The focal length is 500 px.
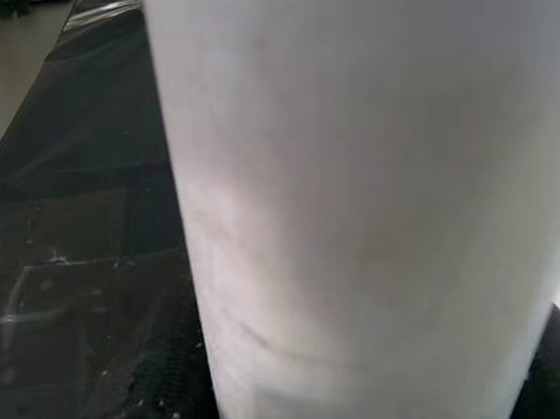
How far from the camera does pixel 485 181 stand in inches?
1.94

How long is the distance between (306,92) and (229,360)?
3.2cm

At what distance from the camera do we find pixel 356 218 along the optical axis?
0.170 ft

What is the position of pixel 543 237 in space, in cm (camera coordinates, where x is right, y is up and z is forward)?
(3.0, -0.3, 5.6)

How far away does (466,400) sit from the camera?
0.181ft

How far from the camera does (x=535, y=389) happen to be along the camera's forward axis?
0.197 feet

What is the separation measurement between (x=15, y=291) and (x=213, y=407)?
0.177 m

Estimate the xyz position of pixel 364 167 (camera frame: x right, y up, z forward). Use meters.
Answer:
(0.009, 0.004, 0.049)

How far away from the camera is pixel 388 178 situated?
0.162 feet

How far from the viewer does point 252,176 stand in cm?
5.3

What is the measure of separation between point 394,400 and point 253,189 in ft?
0.091

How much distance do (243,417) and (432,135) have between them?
0.040 meters

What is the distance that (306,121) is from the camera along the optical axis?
48 mm

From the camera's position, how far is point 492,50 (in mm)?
43

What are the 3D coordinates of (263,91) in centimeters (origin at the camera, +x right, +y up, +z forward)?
(-0.2, 1.2, 4.8)

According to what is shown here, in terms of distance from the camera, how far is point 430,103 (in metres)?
0.046
